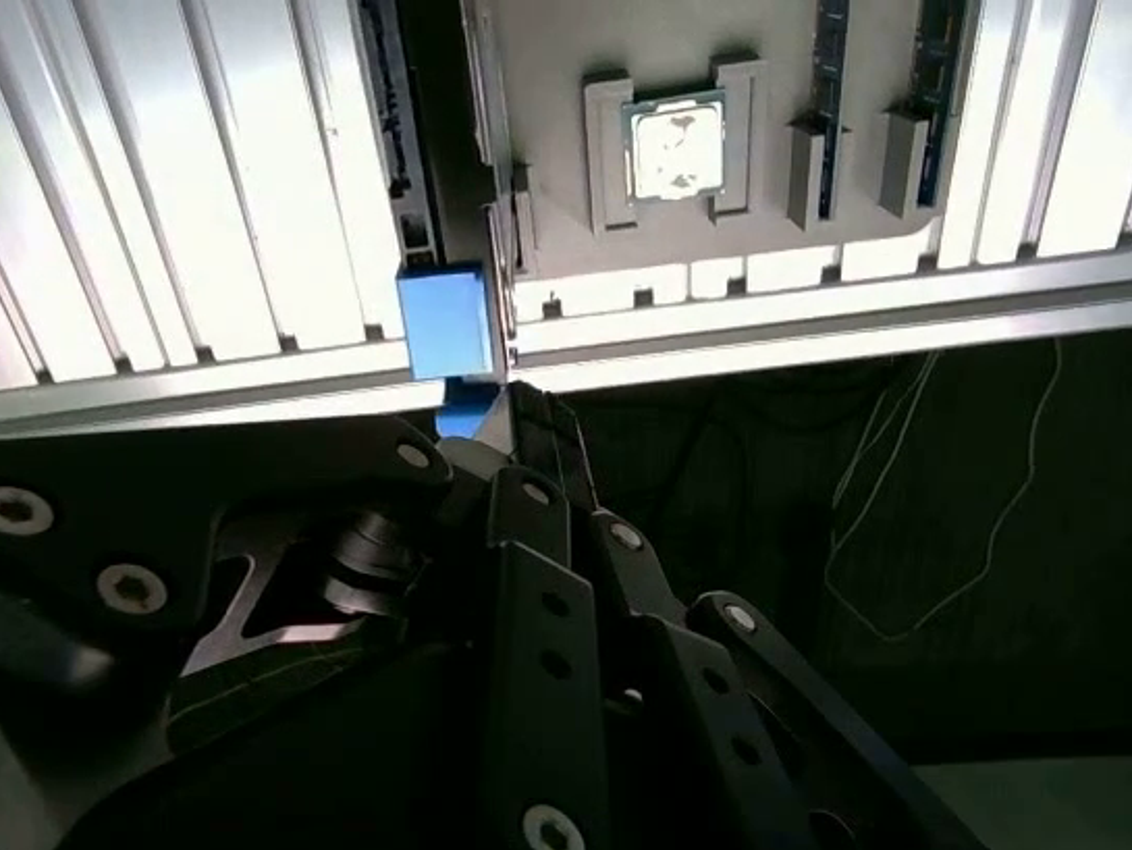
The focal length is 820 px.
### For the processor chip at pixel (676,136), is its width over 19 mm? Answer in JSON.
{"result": true}

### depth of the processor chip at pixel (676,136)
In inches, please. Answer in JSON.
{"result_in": 11.8}

